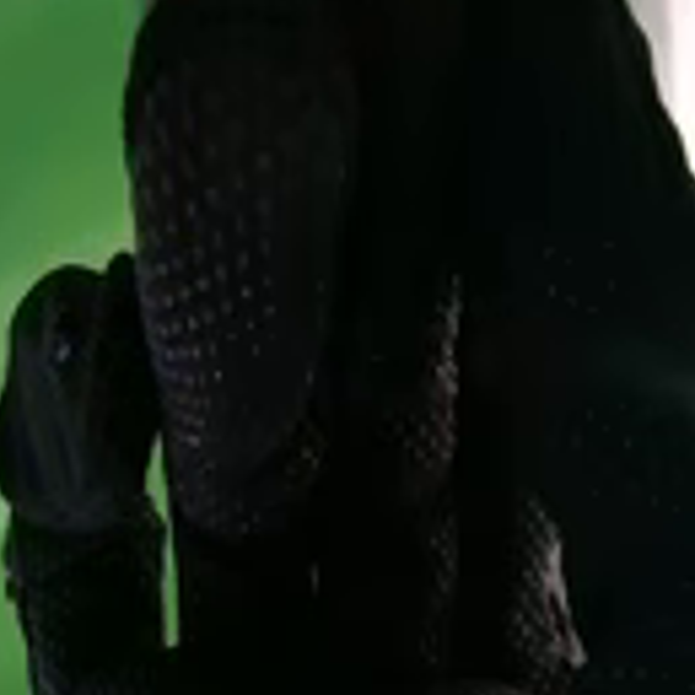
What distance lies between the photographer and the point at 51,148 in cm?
112.0

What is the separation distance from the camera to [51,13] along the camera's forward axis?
109.4 cm

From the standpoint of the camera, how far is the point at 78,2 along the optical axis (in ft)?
3.646

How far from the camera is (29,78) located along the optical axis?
1091 mm

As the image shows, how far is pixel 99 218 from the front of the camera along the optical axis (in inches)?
46.03
